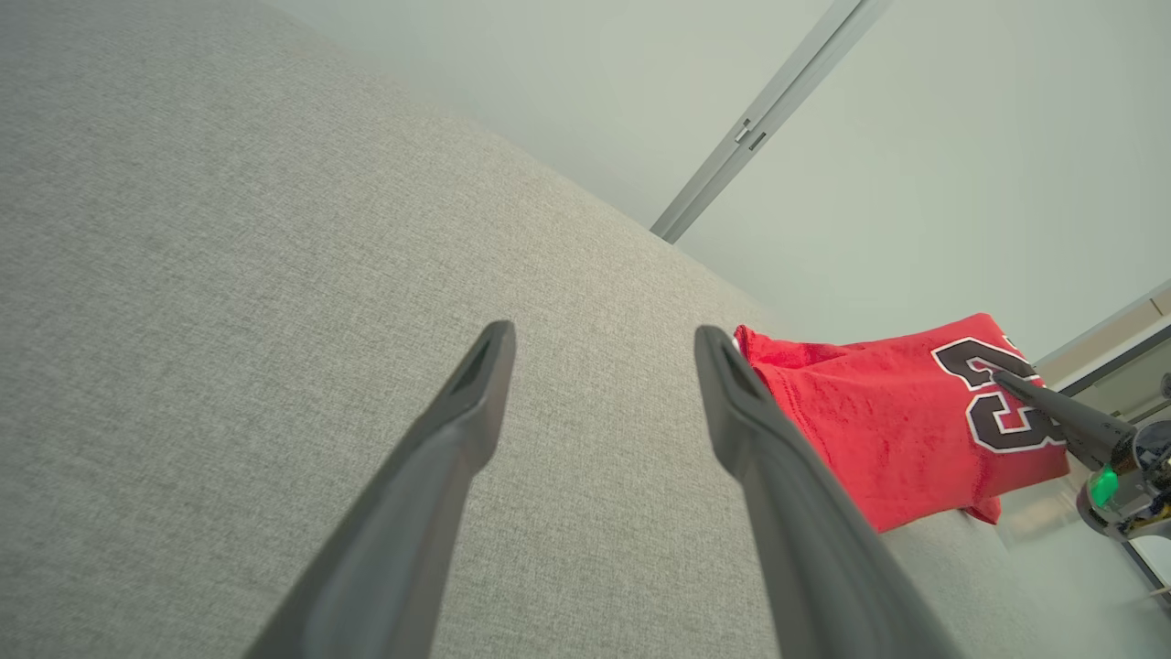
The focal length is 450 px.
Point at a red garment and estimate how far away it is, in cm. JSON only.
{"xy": [929, 442], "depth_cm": 30.5}
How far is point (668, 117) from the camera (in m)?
0.721
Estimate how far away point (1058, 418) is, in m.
0.290
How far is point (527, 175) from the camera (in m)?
0.416
